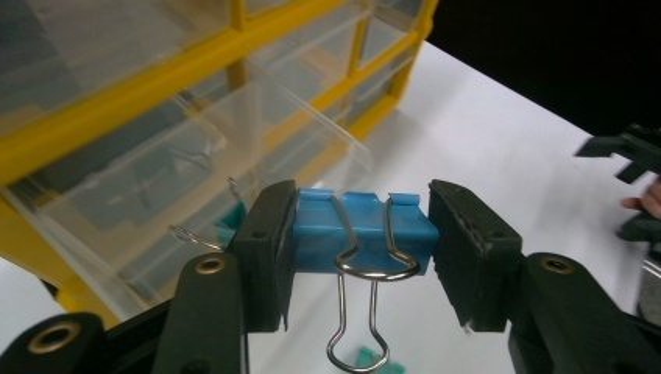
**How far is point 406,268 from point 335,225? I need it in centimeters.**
2.2 centimetres

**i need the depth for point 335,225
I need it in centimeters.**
8.8 centimetres

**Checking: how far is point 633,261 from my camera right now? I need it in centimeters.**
39.5 centimetres

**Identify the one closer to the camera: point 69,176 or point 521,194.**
Point 69,176

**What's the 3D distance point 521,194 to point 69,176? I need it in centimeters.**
44.9 centimetres

